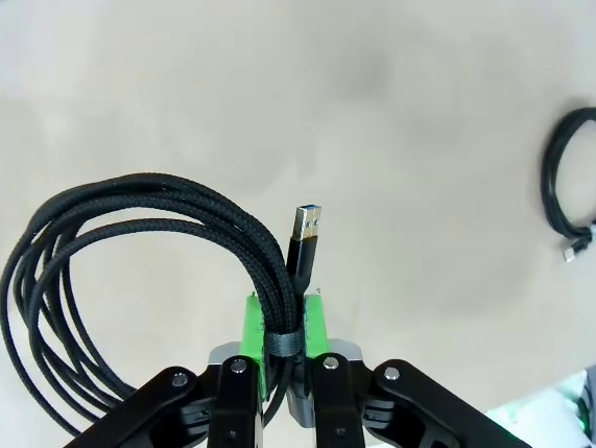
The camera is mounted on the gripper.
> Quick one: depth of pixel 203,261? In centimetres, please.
Roughly 34 centimetres.
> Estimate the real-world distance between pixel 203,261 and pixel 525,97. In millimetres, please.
Roughly 347 millimetres.
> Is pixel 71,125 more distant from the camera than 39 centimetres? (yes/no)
No.
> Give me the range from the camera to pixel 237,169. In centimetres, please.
Roughly 32 centimetres.
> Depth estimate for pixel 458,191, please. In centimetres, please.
Roughly 33 centimetres.
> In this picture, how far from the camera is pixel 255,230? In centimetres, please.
Roughly 13 centimetres.
